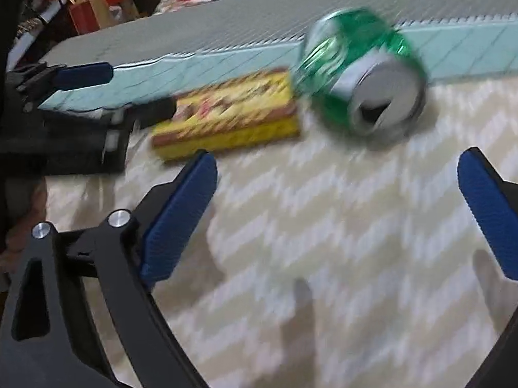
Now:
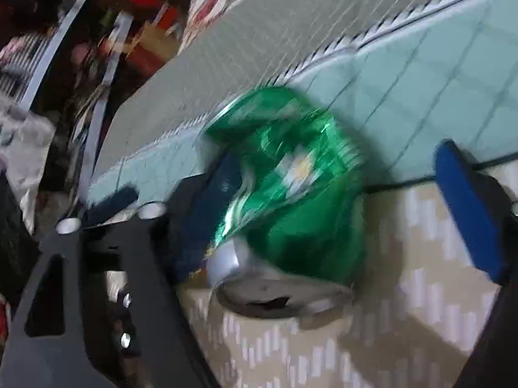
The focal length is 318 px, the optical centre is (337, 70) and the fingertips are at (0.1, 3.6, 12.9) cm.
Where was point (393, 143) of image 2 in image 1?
[427, 63]
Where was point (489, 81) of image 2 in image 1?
[474, 52]
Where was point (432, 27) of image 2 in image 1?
[443, 30]
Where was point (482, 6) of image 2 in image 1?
[471, 28]
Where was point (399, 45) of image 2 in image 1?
[425, 32]
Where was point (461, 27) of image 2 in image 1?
[459, 32]
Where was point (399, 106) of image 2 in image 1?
[427, 53]
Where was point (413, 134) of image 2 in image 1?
[437, 63]
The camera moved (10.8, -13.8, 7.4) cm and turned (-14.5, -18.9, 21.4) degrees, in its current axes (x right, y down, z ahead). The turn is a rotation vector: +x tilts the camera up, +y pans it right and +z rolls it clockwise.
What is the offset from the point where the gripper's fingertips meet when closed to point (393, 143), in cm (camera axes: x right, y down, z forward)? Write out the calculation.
In image 1: (427, 63)
Lens distortion: small
Corrected for the turn = (427, 63) rotated by (14.5, 18.9, -21.4) degrees = (536, -90)
Shift in y = -90 - 143 = -233 px
Pixels from centre = -90 - 70 = -160 px
Depth = (focal length * move down - pixels from centre * move ahead) / shift = (318 * (-13.8) - (-160) * 7.4) / (-233) = (-4388.4 - (-1184)) / (-233) = -3204.4 / (-233) = 13.8 cm
Right of the camera = (x - centre x) * depth / focal length = (393 - 337) * 13.8 / 318 = 2.4 cm
Down from the camera = (y - centre y) * depth / focal length = (143 - 70) * 13.8 / 318 = 3.2 cm
Offset = (right, down, depth) - fingertips = (2.4, 3.2, 13.8) - (0.1, 3.6, 12.9) = (2.3, -0.4, 0.9) cm
Between the fingers? maybe
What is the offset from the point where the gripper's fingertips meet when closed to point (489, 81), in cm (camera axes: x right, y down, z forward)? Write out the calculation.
In image 1: (474, 52)
Lens distortion: too large to triangulate
Depth by eye ≈ 12.1 cm
Right of the camera ≈ 6.3 cm
Down from the camera ≈ 0.4 cm
Offset = (right, down, depth) - fingertips = (6.3, 0.4, 12.1) - (0.1, 3.6, 12.9) = (6.2, -3.2, -0.8) cm
Between the fingers? no
